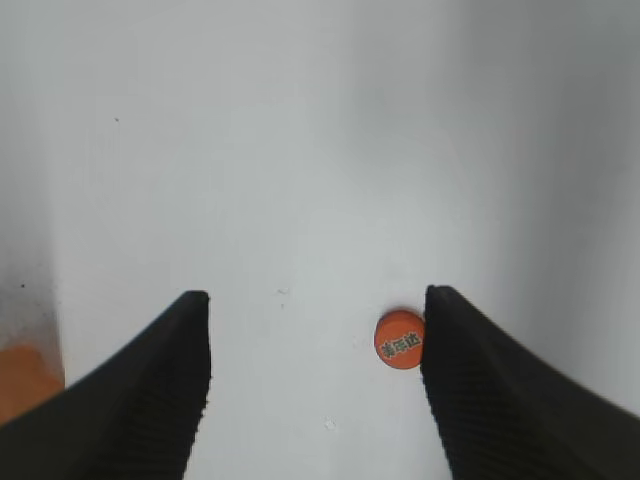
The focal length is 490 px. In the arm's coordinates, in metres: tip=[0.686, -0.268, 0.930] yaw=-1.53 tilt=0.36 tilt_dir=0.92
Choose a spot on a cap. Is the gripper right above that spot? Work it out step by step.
Cap: pixel (399, 341)
Spot straight below the gripper: (390, 216)
Offset right in the picture ~ 0.008 m
Offset up in the picture ~ -0.069 m
Picture right, in the arm's axes = (cos(yaw), sin(yaw)) = (cos(-1.53), sin(-1.53)) = (0.041, -0.999)
Picture up, in the arm's axes = (-sin(yaw), cos(yaw)) = (0.999, 0.041)
Move = offset right * picture right + offset up * picture up = 0.008 * (0.041, -0.999) + (-0.069) * (0.999, 0.041) = (-0.069, -0.011) m
Target = tip + move = (0.686, -0.268) + (-0.069, -0.011) = (0.617, -0.279) m
Length of the move = sqrt((-0.069)**2 + (-0.011)**2) = 0.070 m
Lined up (within 0.02 m)? 0.070 >= 0.02, so no
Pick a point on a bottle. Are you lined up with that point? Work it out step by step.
Bottle: pixel (22, 384)
Spot straight below the gripper: (390, 216)
Offset right in the picture ~ -0.225 m
Offset up in the picture ~ -0.114 m
Picture right, in the arm's axes = (cos(yaw), sin(yaw)) = (cos(-1.53), sin(-1.53)) = (0.041, -0.999)
Picture up, in the arm's axes = (-sin(yaw), cos(yaw)) = (0.999, 0.041)
Move = offset right * picture right + offset up * picture up = -0.225 * (0.041, -0.999) + (-0.114) * (0.999, 0.041) = (-0.123, 0.220) m
Target = tip + move = (0.686, -0.268) + (-0.123, 0.220) = (0.563, -0.048) m
Length of the move = sqrt((-0.123)**2 + 0.220**2) = 0.252 m
Lined up (within 0.02 m)? 0.252 >= 0.02, so no
